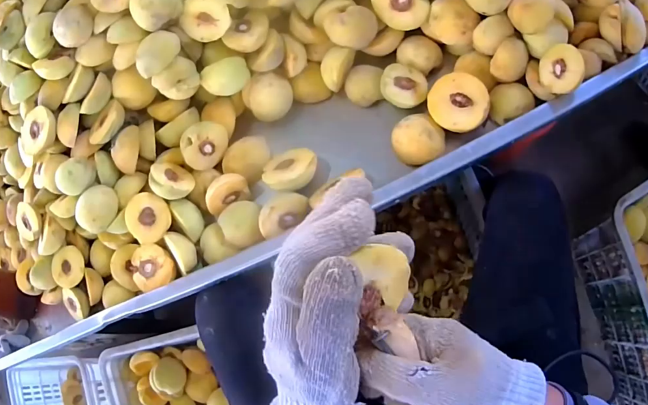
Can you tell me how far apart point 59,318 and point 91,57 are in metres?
0.470

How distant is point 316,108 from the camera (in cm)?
56.9

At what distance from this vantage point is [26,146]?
0.486 m

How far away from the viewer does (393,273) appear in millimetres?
239

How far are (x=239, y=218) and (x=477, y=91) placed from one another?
33.9 cm

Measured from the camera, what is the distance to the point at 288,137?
22.35 inches

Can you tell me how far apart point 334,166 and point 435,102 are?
0.516 feet

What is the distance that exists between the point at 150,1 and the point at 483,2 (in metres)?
0.420

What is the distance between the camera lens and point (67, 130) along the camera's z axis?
495 mm

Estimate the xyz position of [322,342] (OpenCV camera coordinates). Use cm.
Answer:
(0.0, 7.2, 19.9)

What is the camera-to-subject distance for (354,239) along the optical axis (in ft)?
0.699

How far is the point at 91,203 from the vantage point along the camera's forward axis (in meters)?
0.490

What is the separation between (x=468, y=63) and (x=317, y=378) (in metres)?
0.450

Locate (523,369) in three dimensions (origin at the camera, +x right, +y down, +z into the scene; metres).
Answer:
(0.131, 0.107, 0.220)

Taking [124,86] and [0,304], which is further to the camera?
[0,304]

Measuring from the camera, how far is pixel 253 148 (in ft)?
1.817

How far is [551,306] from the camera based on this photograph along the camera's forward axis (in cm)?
39.2

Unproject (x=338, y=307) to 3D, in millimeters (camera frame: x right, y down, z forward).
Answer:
(8, 52, 195)

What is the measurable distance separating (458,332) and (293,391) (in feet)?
0.344
